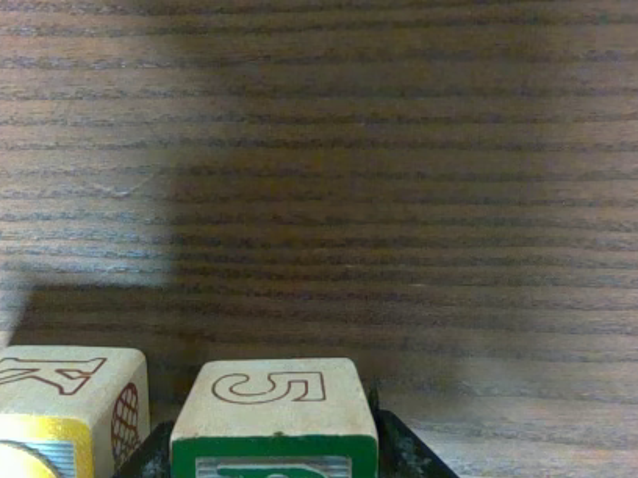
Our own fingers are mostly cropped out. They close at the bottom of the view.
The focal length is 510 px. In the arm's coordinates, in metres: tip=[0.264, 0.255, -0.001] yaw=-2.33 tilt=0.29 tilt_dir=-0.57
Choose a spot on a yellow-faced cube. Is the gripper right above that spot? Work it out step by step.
Yellow-faced cube: at (21, 453)
Where the gripper would land: (264, 465)
Offset right in the image: about -0.034 m
Offset up in the image: about 0.012 m
Image right, in the arm's axes = (cos(yaw), sin(yaw)) = (cos(-2.33), sin(-2.33)) = (-0.688, -0.725)
Image up, in the arm's axes = (-sin(yaw), cos(yaw)) = (0.725, -0.688)
Move = offset right * image right + offset up * image up = -0.034 * (-0.688, -0.725) + 0.012 * (0.725, -0.688) = (0.032, 0.016) m
Target = tip + move = (0.264, 0.255) + (0.032, 0.016) = (0.296, 0.271) m
Distance to move = sqrt(0.032^2 + 0.016^2) = 0.036 m
Lined up (within 0.02 m)? 0.036 >= 0.02, so no
